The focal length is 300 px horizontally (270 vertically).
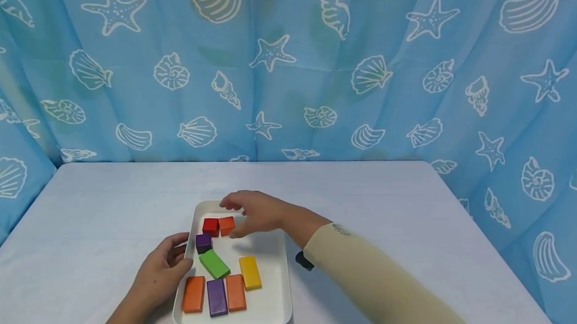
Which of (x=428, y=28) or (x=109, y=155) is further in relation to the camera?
(x=109, y=155)

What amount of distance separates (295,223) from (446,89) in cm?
54.0

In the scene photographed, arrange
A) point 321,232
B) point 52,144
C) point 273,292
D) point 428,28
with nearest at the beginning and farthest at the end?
1. point 321,232
2. point 273,292
3. point 428,28
4. point 52,144

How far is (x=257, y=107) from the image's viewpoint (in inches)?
28.21

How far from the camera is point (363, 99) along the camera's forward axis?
720 millimetres

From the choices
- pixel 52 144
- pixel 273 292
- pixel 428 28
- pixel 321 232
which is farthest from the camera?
pixel 52 144

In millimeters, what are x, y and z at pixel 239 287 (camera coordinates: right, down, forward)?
(-89, 246, 549)

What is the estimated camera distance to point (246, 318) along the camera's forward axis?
0.516m

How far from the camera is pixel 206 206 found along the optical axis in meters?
0.646

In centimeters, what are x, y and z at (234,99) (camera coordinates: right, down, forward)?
(-12.5, -15.8, 67.9)

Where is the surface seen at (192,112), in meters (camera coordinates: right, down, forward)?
(-0.227, -0.131, 0.698)

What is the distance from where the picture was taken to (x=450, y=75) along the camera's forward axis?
717 mm

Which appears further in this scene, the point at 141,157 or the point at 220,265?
the point at 141,157

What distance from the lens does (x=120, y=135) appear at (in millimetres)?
709

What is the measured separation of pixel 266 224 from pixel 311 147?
1.126 feet

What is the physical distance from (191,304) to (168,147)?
416 millimetres

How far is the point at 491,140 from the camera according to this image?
771 mm

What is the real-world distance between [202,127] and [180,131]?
0.056 meters

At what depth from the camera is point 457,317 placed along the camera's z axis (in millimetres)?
355

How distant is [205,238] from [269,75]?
1.315 ft

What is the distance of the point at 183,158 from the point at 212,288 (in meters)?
0.391

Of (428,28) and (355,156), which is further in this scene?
(355,156)

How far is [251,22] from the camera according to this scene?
54.1 cm
